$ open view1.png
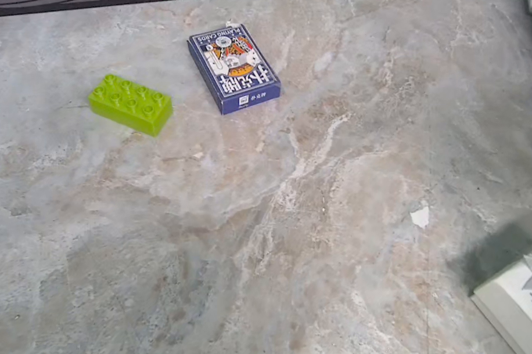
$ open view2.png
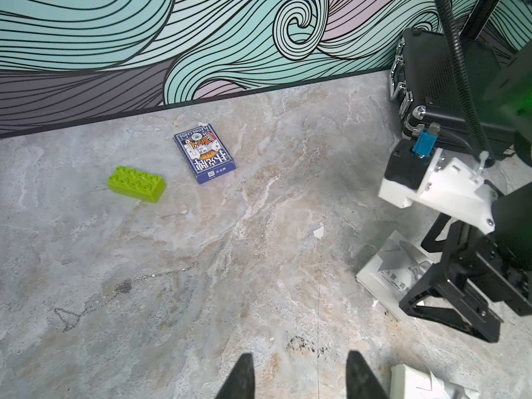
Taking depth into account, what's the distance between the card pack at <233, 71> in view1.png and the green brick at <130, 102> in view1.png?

9.7 centimetres

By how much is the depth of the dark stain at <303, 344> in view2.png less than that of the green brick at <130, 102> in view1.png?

6.0 centimetres

